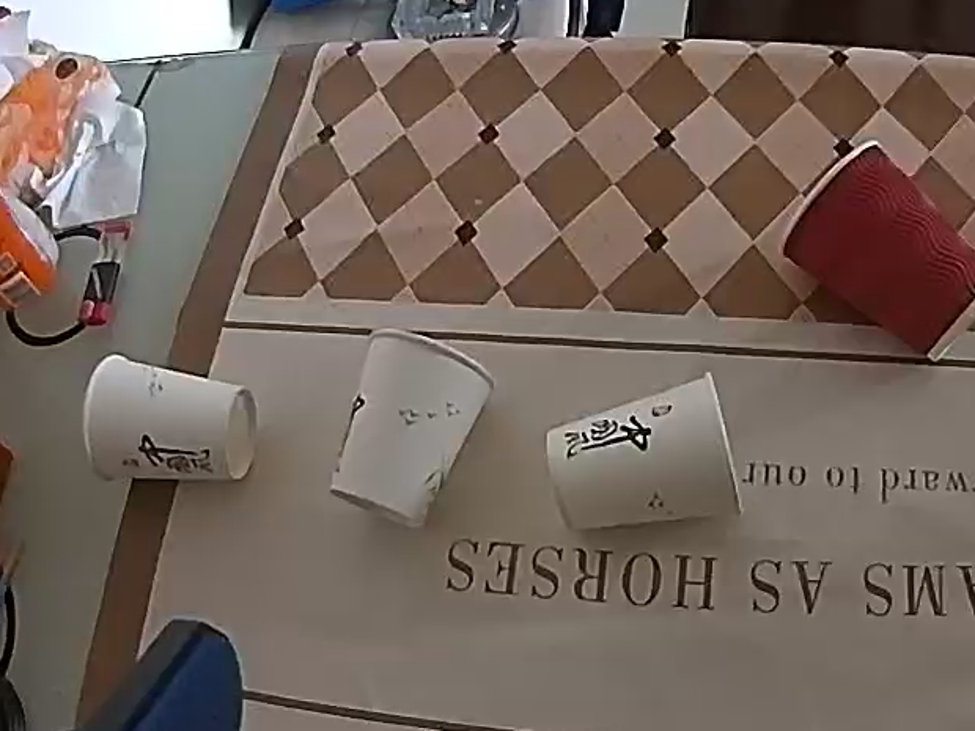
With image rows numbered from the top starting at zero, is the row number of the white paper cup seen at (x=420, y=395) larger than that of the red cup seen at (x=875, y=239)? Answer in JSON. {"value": "yes"}
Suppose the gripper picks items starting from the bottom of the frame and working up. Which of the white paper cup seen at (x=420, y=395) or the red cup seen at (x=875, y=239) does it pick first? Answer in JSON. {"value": "the white paper cup"}
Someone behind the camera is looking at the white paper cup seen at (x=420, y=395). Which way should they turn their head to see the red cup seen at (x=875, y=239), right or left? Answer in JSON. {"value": "right"}
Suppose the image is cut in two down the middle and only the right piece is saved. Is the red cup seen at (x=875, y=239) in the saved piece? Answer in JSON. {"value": "yes"}
